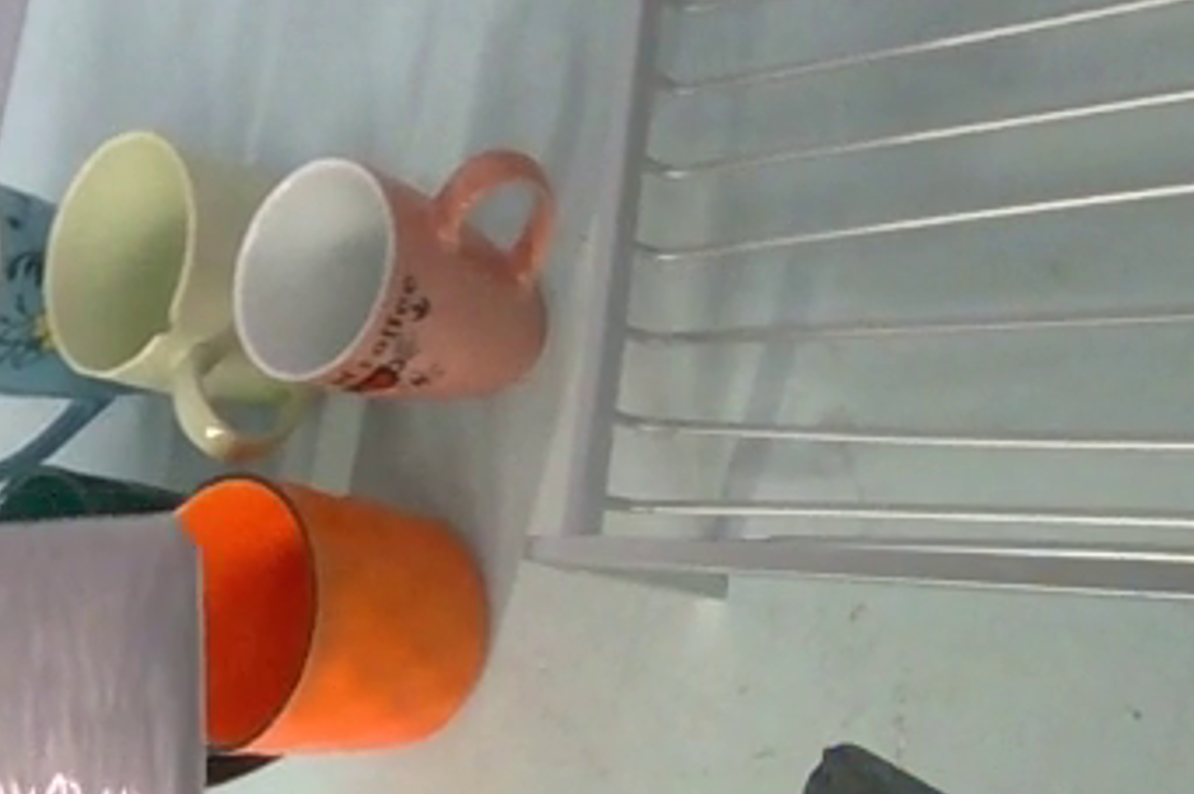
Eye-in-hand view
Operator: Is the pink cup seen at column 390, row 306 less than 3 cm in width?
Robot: no
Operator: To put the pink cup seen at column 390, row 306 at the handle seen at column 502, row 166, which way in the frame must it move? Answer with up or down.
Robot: up
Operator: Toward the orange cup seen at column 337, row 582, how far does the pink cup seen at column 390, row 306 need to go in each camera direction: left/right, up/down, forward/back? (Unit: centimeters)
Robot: left 1.6 cm, down 8.0 cm, forward 1.7 cm
